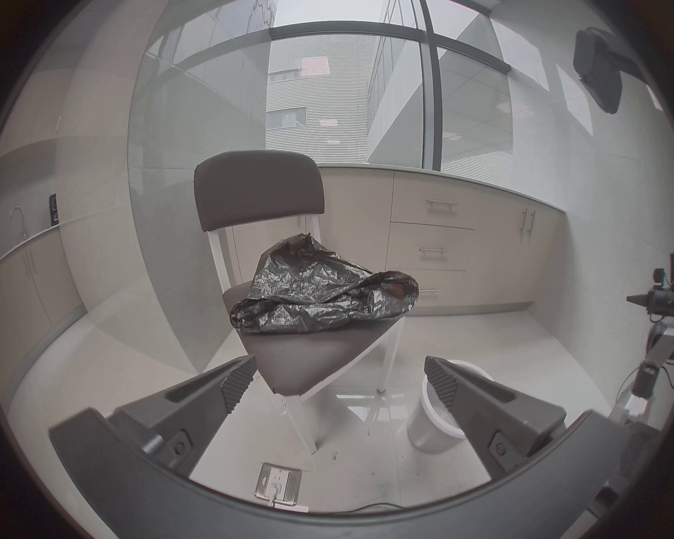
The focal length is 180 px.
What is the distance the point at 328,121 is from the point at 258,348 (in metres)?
1.475

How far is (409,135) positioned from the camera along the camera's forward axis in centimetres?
106.6

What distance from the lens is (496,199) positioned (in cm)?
68.2

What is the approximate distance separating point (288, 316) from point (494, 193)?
1.030 metres

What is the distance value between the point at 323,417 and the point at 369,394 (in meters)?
0.190

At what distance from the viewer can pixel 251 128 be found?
89.0 centimetres

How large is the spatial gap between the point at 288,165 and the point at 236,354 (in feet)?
2.738

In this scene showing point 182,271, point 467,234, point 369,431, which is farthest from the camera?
point 467,234

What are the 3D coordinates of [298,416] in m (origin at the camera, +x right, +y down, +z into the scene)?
(-0.067, 0.256, 0.260)

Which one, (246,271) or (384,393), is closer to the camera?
(384,393)

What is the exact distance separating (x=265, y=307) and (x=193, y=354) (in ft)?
2.000

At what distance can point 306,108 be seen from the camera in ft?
3.498

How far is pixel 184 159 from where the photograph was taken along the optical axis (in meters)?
0.473

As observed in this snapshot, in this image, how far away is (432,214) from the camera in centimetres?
74.5

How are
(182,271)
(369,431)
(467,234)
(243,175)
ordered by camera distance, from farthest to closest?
(467,234), (182,271), (369,431), (243,175)

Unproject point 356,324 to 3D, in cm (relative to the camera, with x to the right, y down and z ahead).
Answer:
(3.5, 9.7, 31.9)

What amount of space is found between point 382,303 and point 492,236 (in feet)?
2.898

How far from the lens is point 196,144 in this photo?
51.0 centimetres

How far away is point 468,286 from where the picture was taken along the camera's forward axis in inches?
34.83

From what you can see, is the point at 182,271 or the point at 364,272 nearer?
the point at 364,272

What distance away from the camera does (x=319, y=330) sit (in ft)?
0.958

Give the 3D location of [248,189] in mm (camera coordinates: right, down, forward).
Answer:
(-231, -211, 423)

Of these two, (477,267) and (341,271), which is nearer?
(341,271)
